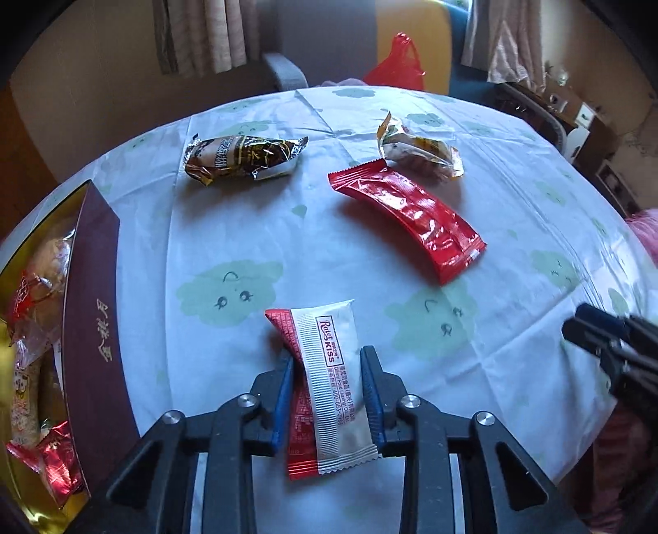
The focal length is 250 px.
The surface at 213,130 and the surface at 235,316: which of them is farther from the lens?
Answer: The surface at 213,130.
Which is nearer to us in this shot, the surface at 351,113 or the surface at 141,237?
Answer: The surface at 141,237.
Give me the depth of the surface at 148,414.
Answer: ~10.2 centimeters.
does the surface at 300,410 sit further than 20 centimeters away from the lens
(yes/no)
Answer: No.
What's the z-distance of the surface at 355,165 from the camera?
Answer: ~20.9 centimeters.
